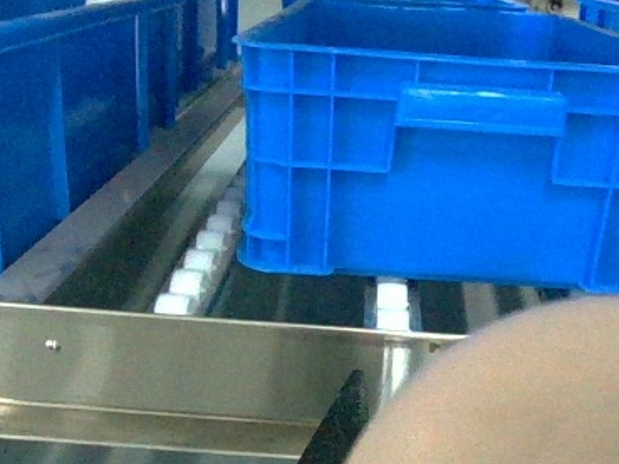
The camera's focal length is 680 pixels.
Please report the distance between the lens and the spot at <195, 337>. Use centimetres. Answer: 42cm from the camera.
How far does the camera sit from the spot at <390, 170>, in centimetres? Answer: About 46cm.
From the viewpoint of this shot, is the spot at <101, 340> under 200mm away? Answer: No
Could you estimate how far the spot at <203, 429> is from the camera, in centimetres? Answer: Depth: 43cm.
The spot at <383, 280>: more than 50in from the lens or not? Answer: No
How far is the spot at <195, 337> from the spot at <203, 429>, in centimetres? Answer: roughly 6cm
